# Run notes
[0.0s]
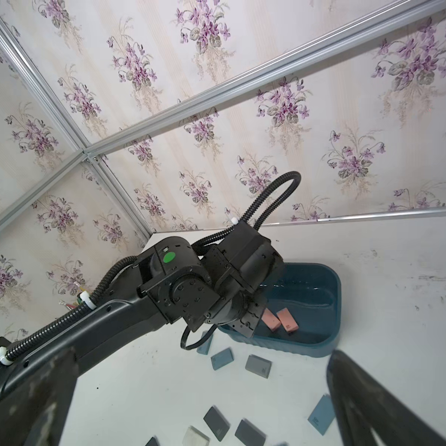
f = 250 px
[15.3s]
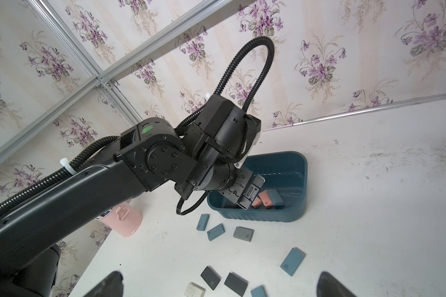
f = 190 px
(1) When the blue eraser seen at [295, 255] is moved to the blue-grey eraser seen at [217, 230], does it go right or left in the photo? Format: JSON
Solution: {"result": "left"}
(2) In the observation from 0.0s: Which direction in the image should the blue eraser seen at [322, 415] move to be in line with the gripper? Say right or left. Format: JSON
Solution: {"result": "left"}
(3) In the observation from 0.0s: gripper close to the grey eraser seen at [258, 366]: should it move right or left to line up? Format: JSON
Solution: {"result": "right"}
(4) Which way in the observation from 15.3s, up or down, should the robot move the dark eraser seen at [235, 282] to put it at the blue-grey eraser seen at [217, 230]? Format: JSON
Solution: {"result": "up"}
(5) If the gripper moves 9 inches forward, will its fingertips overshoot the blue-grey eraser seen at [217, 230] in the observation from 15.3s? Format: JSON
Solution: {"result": false}
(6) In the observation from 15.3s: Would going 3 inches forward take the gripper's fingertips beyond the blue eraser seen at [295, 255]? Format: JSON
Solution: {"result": false}
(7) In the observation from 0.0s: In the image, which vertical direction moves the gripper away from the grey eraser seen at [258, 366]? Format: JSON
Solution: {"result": "up"}
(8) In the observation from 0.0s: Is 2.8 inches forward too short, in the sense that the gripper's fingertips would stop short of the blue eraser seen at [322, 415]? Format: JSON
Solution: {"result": true}
